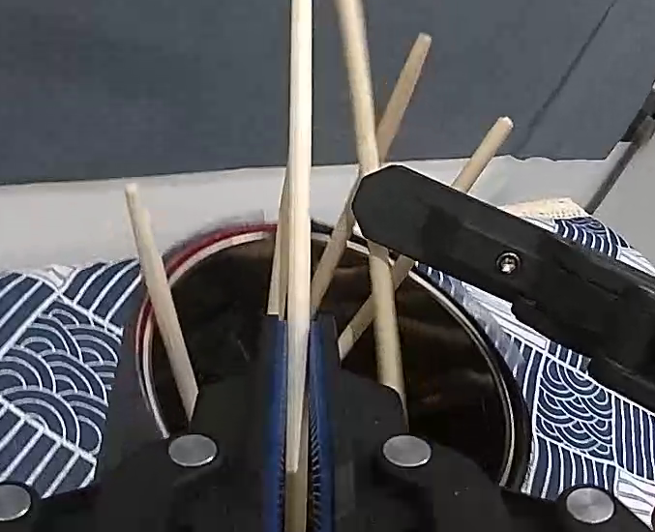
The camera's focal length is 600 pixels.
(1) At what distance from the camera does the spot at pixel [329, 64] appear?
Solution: 15.6 in.
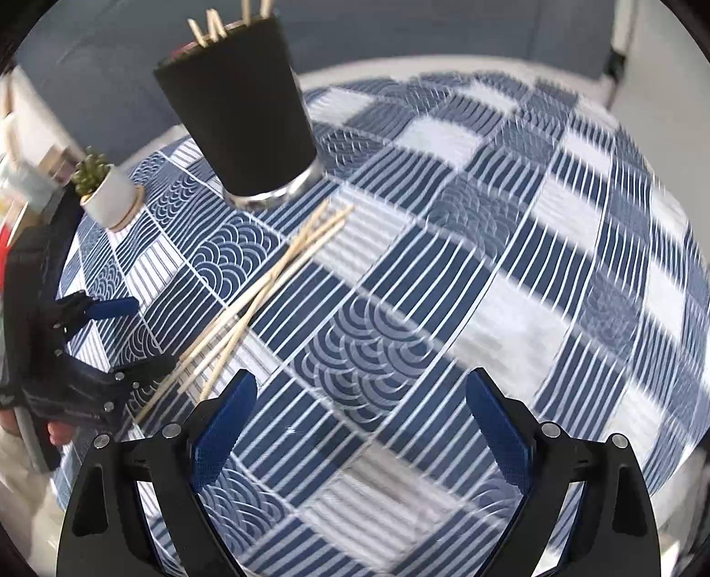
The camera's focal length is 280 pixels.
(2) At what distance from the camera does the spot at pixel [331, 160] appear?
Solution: 10.3 in.
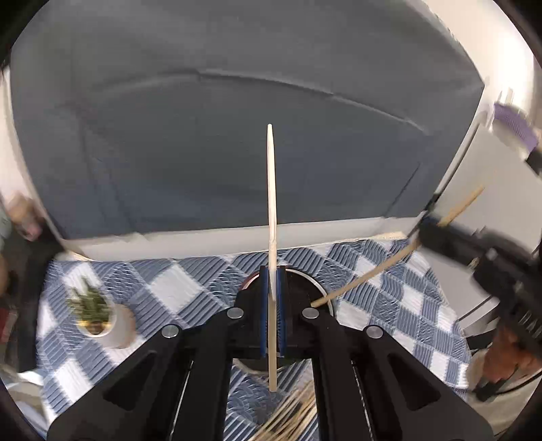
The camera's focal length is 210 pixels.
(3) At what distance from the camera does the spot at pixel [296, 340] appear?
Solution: 2.7 in.
